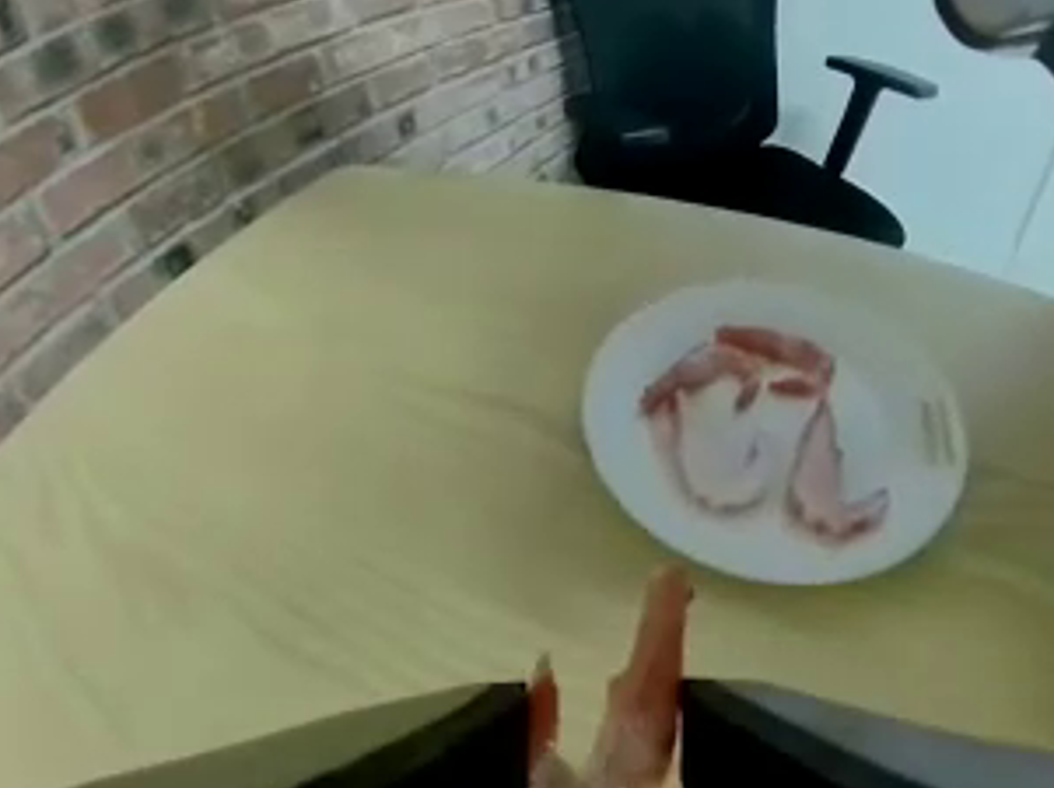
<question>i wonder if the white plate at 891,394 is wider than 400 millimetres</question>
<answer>Nope</answer>
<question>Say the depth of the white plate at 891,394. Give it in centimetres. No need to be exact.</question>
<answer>21 centimetres</answer>
